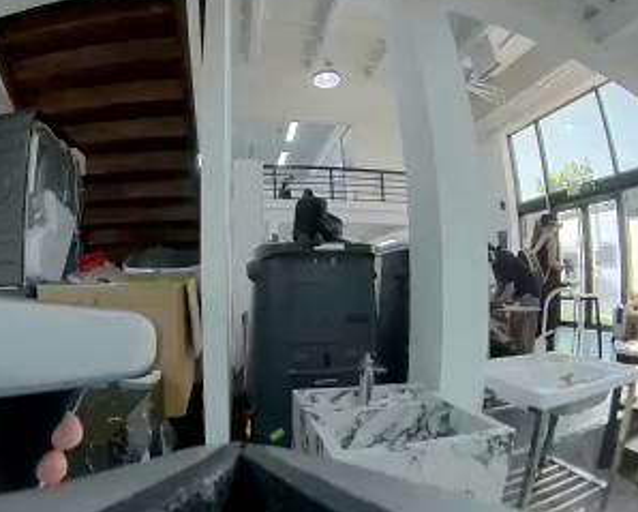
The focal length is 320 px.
[request] Does the spot at pixel (281, 341) or the spot at pixel (384, 118) sit farther from the camera?
[reply] I'd go with the spot at pixel (384, 118).
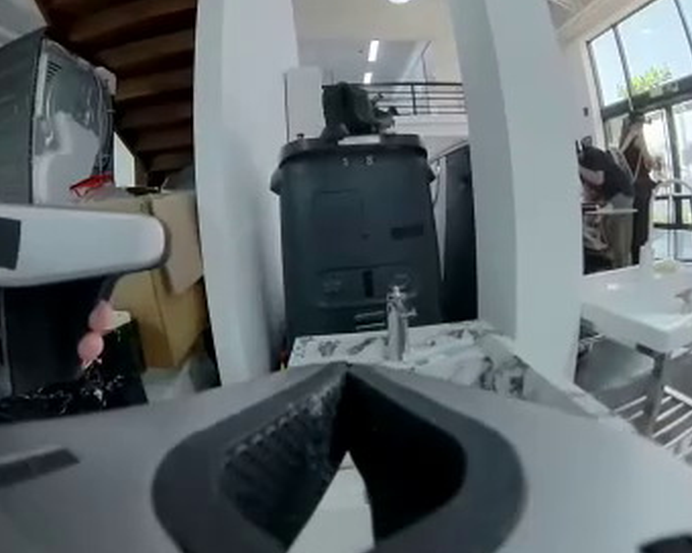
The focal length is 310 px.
[request] Does the spot at pixel (340, 310) or the faucet at (397, 314) sit farther from the camera?
[reply] I'd go with the spot at pixel (340, 310).
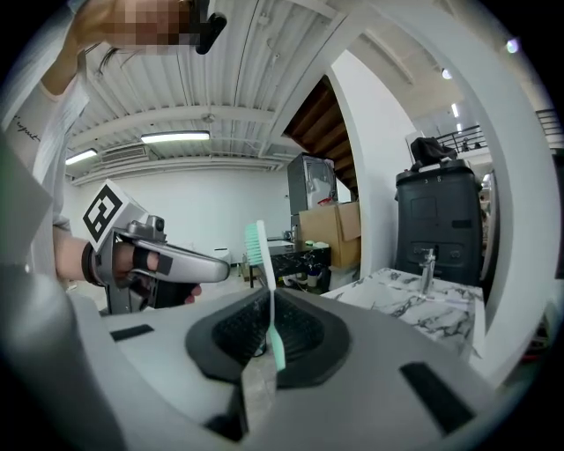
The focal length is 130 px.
[request] Does the toothbrush at (256, 247) or the spot at pixel (290, 126) sit farther from the camera?
[reply] I'd go with the spot at pixel (290, 126).
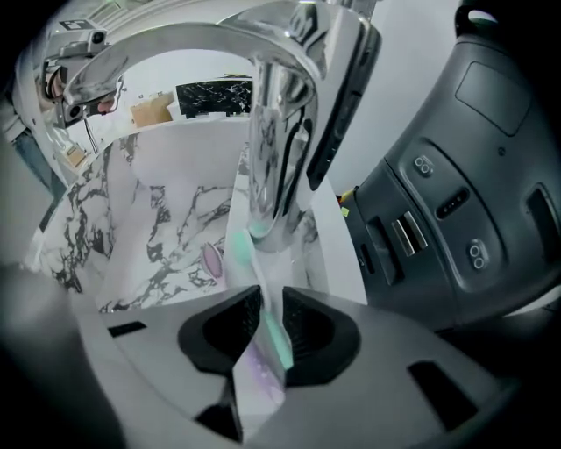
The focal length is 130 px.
[request] Does the desk at (331, 255) or the spot at pixel (373, 250) sit farther from the camera?
[reply] I'd go with the spot at pixel (373, 250).
